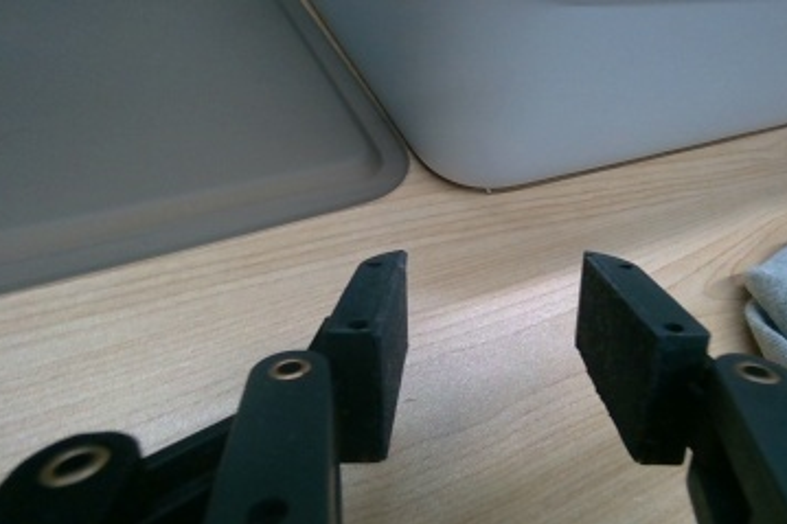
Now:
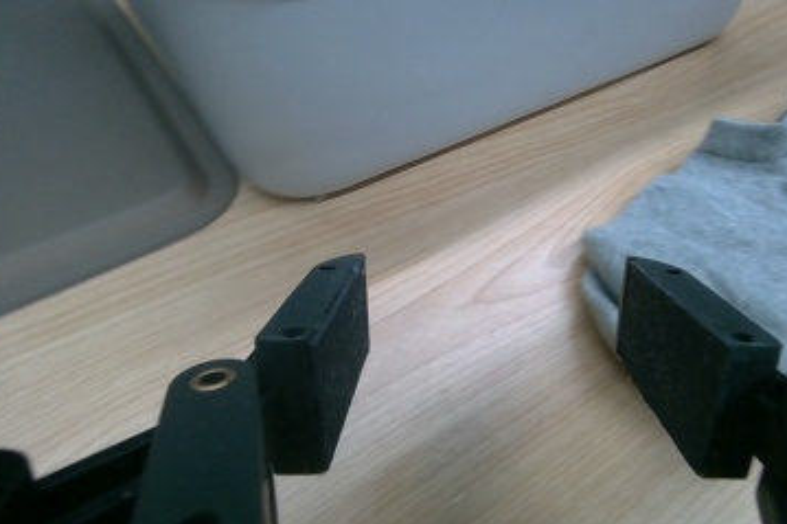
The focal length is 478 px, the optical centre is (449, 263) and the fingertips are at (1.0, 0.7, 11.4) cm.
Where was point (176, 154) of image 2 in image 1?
[350, 125]
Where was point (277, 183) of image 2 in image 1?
[458, 168]
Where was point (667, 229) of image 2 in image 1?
out of view
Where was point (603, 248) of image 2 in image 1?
[779, 288]
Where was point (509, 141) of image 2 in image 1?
[655, 172]
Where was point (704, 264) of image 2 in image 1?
out of view
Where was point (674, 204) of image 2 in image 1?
out of view
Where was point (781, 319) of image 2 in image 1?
out of view
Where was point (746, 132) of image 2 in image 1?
out of view
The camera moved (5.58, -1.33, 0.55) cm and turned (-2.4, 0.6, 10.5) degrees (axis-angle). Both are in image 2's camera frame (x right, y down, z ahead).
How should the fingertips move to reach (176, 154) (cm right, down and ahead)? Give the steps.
Match in image 1: (350, 125)
Lens distortion: small
With the camera's turn undone = (350, 125) rotated by (2.4, -0.6, -10.5) degrees = (318, 124)
Parallax in x = 318 - 176 = 142 px
Pixels from centre = 318 - 449 = -131 px
Depth = (focal length × move right - pixels from centre × move ahead) / parallax = (478 × 5.58 - (-131) × 0.55) / 142 = (2667.24 - (-72.05)) / 142 = 2739.29 / 142 = 19.3 cm
Right of the camera = (x - centre x) × depth / focal length = (176 - 449) × 19.3 / 478 = -11.0 cm
Down from the camera = (y - centre y) × depth / focal length = (154 - 263) × 19.3 / 478 = -4.4 cm
Offset = (right, down, depth) - fingertips = (-11.0, -4.4, 19.3) - (1.0, 0.7, 11.4) = (-12.0, -5.1, 7.9) cm
If I closed now, would that point be between the fingertips? no
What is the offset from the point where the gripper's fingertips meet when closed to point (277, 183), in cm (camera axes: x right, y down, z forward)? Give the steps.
Match in image 1: (458, 168)
Lens distortion: small
With the camera's turn undone = (458, 168) rotated by (2.4, -0.6, -10.5) degrees = (434, 148)
Parallax in x = 434 - 277 = 157 px
Pixels from centre = 434 - 449 = -15 px
Depth = (focal length × move right - pixels from centre × move ahead) / parallax = (478 × 5.58 - (-15) × 0.55) / 157 = (2667.24 - (-8.25)) / 157 = 2675.49 / 157 = 17.0 cm
Right of the camera = (x - centre x) × depth / focal length = (277 - 449) × 17.0 / 478 = -6.1 cm
Down from the camera = (y - centre y) × depth / focal length = (183 - 263) × 17.0 / 478 = -2.8 cm
Offset = (right, down, depth) - fingertips = (-6.1, -2.8, 17.0) - (1.0, 0.7, 11.4) = (-7.1, -3.5, 5.6) cm
If I closed now, would that point be between the fingertips? no
